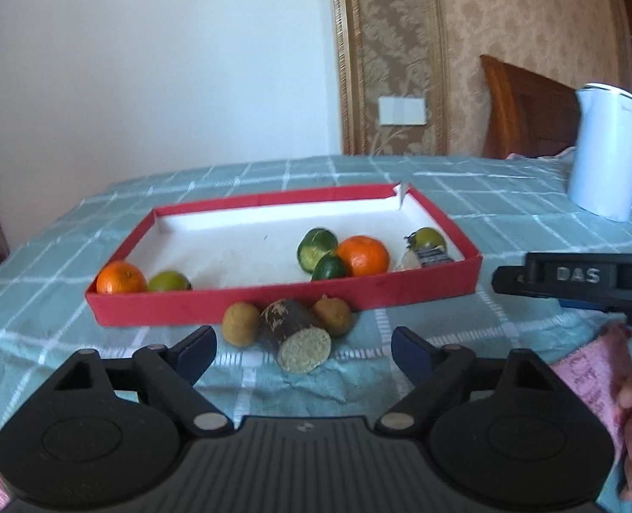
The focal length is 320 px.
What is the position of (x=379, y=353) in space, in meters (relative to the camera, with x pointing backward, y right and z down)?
(-0.191, 0.040, 0.061)

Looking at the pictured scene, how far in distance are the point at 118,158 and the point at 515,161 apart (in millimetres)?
1113

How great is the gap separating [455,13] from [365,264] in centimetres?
118.8

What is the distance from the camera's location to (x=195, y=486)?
4.0 centimetres

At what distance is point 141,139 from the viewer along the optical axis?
2.571 feet

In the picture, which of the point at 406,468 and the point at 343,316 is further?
the point at 343,316

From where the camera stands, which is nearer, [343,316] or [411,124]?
[343,316]

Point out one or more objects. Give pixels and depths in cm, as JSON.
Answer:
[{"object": "small wrapped packet", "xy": [428, 255], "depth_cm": 22.8}, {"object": "green fruit", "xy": [169, 281], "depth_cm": 21.4}, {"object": "red box", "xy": [150, 310], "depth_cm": 20.4}]

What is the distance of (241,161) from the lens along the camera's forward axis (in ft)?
2.979

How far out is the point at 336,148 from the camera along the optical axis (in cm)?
92.6

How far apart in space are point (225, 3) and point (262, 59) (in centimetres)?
22.0

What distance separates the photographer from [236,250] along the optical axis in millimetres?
313

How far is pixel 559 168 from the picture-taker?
66.9 cm

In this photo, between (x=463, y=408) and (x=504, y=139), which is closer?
(x=463, y=408)

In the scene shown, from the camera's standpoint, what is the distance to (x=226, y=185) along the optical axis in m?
0.542

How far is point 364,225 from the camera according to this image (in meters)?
0.356

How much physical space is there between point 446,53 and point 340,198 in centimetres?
88.2

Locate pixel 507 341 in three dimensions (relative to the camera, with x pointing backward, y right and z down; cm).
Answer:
(-18.5, 13.2, 5.8)
